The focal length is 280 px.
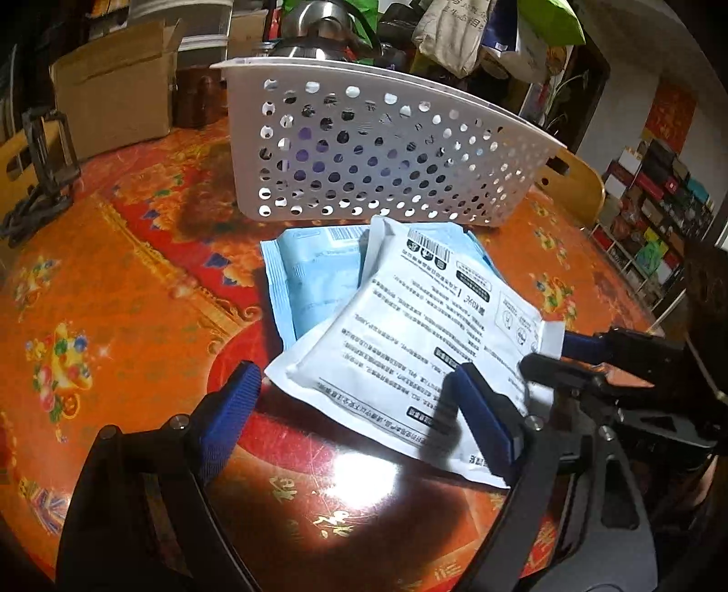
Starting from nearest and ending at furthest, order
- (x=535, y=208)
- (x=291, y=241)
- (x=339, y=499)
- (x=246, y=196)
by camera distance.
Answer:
(x=339, y=499) < (x=291, y=241) < (x=246, y=196) < (x=535, y=208)

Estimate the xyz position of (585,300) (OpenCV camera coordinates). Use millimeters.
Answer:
(259, 14, 238)

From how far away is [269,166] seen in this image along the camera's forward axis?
16.0 centimetres

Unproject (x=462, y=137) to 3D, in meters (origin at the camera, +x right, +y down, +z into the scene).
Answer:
(0.074, -0.105, 0.165)

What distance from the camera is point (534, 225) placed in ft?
1.070

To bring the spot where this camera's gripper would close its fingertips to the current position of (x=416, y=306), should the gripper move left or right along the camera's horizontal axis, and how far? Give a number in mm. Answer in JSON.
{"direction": "right", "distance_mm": 27}

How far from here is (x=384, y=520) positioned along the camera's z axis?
9.3 cm

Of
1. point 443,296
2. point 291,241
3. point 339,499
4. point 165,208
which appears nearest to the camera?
point 339,499

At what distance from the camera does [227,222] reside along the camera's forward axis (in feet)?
0.675

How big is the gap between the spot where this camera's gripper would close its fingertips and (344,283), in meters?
0.038

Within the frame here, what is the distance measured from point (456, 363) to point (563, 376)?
0.220 ft

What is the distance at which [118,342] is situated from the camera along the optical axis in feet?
0.391

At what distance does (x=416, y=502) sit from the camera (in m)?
0.101

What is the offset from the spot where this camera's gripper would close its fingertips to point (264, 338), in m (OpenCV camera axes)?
(-0.050, -0.007, 0.017)

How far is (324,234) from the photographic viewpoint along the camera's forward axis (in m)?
0.159

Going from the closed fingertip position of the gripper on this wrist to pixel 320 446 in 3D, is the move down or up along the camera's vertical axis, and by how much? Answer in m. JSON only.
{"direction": "down", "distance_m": 0.039}

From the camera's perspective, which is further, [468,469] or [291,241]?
[291,241]

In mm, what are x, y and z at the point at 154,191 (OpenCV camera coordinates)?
(-207, -99, 220)

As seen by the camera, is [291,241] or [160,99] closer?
[291,241]

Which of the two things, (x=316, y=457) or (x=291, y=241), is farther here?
(x=291, y=241)

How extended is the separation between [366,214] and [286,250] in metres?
0.084

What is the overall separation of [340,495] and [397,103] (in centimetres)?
20.8

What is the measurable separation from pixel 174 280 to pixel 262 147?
103 millimetres

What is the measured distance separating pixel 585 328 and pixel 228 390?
29.8cm

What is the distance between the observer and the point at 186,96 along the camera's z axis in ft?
1.027

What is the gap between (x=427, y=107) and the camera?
14.3cm

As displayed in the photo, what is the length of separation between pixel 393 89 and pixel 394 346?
0.139 metres
